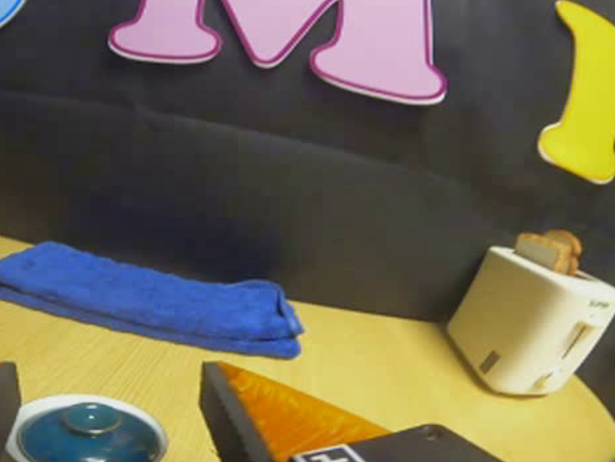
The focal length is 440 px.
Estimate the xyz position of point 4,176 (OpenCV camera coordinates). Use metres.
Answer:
(-0.399, -0.085, 0.454)

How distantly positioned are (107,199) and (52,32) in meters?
0.258

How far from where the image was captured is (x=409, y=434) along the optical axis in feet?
0.316

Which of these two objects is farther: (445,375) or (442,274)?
(442,274)

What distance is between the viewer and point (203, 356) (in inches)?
15.09

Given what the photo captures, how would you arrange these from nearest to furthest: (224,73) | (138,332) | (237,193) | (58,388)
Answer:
(58,388)
(138,332)
(224,73)
(237,193)

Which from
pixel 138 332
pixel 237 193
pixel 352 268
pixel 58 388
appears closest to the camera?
pixel 58 388

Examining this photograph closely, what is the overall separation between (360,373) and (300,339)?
8.8 centimetres

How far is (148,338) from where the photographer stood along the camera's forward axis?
1.255 ft

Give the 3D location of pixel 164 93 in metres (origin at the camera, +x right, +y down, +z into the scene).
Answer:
(-0.155, -0.182, 0.444)

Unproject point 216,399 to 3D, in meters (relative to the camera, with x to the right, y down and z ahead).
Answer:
(-0.025, 0.062, 0.126)

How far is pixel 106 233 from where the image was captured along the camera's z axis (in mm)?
511

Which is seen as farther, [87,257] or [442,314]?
[442,314]

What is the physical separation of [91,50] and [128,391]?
0.423 m

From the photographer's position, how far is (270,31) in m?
0.436

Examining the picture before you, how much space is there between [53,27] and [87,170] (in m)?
0.217

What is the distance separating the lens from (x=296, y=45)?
0.448m

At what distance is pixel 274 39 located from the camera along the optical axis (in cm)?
44.0

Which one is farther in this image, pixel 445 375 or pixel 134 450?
pixel 445 375

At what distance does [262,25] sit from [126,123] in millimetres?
212

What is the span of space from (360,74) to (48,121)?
1.281ft

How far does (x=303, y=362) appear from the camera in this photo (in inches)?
16.71

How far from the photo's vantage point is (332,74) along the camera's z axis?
0.462 meters
